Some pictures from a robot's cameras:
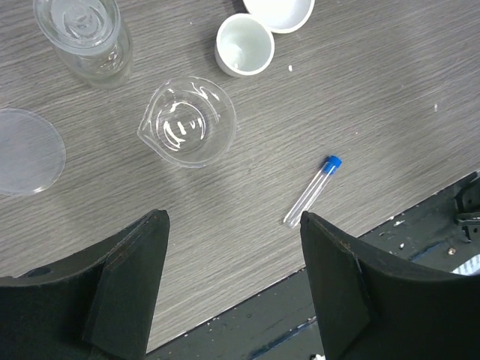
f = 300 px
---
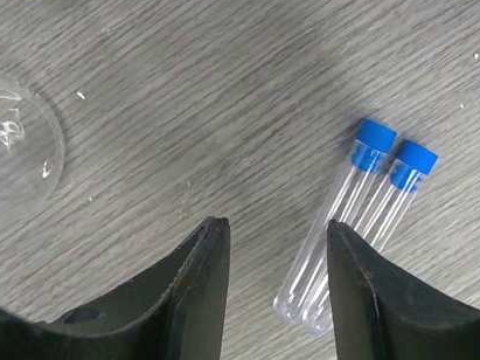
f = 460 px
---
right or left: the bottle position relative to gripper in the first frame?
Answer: Left.
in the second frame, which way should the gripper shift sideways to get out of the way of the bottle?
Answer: Left.
